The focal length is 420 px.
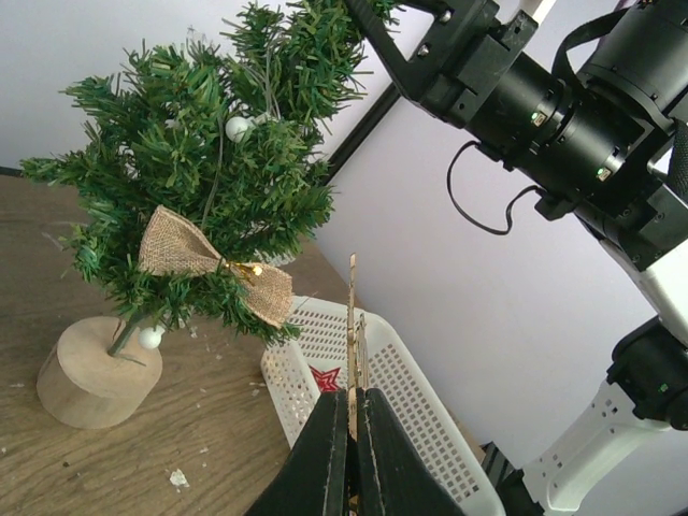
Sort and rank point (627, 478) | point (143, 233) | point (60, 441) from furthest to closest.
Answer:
point (627, 478), point (60, 441), point (143, 233)

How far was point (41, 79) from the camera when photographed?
0.52m

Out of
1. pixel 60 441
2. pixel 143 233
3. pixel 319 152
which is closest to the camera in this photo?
pixel 143 233

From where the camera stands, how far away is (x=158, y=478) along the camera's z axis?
38.8 cm

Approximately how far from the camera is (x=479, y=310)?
920 millimetres

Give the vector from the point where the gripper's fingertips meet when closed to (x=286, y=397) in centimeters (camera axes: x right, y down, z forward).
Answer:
(-7.8, 13.4, 42.9)

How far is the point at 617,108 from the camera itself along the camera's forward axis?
0.831ft

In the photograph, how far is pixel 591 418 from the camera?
48.8cm

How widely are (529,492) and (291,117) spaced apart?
553mm

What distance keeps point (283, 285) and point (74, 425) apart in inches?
9.72

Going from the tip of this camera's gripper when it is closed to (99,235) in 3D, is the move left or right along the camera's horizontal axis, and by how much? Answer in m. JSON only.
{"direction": "left", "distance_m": 0.148}

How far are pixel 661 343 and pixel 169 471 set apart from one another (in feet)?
1.72

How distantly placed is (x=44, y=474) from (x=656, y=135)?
509 mm

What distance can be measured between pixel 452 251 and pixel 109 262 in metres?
0.80

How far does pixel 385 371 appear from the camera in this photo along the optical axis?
70.2cm

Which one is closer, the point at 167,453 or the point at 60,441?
the point at 60,441

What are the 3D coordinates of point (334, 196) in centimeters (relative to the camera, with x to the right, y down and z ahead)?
(-3.5, -17.0, 109.7)

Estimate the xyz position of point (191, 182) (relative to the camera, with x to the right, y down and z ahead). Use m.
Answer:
(-0.091, -0.046, 0.244)

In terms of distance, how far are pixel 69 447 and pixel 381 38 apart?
406mm

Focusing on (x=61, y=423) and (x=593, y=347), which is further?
(x=593, y=347)

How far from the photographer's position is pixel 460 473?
1.908ft

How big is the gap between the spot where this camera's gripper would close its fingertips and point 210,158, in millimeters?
207

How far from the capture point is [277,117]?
0.27 meters

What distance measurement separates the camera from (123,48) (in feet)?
1.81

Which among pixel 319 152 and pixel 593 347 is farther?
pixel 319 152

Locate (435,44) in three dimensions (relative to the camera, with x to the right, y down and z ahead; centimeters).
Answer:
(5.0, -12.5, 24.0)

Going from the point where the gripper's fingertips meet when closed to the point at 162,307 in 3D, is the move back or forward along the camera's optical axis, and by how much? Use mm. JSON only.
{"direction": "forward", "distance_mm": 159}
